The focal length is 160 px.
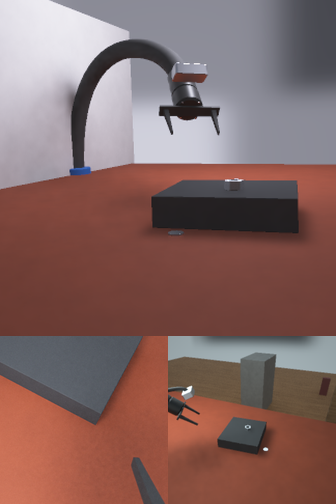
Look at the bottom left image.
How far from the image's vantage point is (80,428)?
242 mm

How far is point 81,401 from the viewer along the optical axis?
0.681ft

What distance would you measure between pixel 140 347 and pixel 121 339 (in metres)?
0.076

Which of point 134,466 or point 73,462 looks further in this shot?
point 73,462

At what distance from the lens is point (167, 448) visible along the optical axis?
0.244m

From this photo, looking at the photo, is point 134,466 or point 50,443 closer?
point 134,466

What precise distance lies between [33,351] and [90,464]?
0.583 feet

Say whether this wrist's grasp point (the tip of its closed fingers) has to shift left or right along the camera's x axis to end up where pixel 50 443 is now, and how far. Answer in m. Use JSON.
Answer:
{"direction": "left", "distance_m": 0.032}

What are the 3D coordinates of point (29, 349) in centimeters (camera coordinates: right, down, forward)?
(-7.8, -10.0, 22.9)

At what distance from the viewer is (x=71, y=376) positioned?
0.220 m

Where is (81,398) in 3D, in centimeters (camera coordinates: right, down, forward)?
(-0.3, -2.7, 20.9)

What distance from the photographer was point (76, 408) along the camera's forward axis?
22.7 cm

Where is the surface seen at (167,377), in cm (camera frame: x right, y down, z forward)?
(14.4, -7.4, 29.1)

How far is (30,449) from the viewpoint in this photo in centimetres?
22.4

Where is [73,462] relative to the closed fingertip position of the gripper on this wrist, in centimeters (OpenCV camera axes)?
(0.1, 3.5, 12.1)

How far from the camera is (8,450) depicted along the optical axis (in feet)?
0.724

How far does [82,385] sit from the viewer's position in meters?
0.217

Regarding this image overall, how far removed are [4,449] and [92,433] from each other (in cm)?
12.7

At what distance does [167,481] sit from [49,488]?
158mm

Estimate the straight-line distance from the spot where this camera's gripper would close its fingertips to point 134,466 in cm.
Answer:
4.5

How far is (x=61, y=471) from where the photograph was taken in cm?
21.8

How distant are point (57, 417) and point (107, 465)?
100mm

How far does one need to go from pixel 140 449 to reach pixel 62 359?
0.169 metres
